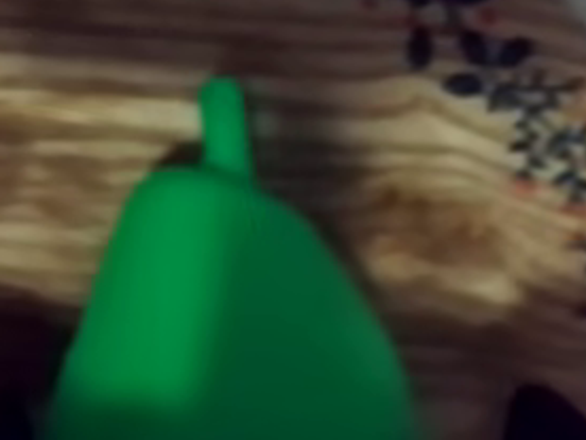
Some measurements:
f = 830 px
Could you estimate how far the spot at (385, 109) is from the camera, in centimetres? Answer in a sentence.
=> The spot at (385, 109) sits 14.3 cm from the camera.
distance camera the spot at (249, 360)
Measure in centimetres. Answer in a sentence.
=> Relative to the camera, the spot at (249, 360) sits at a depth of 10.6 cm.
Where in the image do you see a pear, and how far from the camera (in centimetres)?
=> (234, 407), 10.5 cm
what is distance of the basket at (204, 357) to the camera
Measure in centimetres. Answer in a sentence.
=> I don't see the basket anywhere in the frame.
